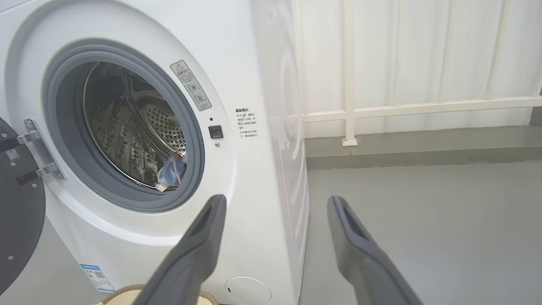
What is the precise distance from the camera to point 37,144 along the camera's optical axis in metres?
0.494

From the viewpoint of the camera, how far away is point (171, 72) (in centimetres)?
39.5

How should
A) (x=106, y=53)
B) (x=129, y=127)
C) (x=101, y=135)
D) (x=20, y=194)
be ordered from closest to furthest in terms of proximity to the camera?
(x=106, y=53) → (x=20, y=194) → (x=101, y=135) → (x=129, y=127)

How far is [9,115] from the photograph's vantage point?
0.468 metres

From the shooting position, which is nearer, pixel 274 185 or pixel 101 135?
pixel 274 185

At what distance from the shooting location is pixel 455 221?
75.7 cm

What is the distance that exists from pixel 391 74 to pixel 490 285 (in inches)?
33.08

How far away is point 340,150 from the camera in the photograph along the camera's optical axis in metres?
1.163

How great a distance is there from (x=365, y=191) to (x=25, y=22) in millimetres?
1015

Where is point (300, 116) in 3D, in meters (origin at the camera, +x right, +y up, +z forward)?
(0.082, 0.100, 0.724)

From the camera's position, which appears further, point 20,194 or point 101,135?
point 101,135

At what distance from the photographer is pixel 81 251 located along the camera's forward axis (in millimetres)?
611

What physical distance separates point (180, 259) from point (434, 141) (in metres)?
1.290

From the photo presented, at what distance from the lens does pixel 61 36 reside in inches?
15.69

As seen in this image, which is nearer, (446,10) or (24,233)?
(24,233)

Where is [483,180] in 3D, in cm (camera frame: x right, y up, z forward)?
(77.6, -10.4, 91.1)

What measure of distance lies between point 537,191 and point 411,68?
24.60 inches

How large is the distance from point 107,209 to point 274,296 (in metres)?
0.416

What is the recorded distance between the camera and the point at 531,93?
102.9cm

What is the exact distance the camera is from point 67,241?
60.5 centimetres

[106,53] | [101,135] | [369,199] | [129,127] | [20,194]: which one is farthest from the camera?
[369,199]

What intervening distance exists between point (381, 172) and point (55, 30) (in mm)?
1096

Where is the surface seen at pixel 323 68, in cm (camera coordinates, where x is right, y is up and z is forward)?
(22.9, 36.9, 112.9)
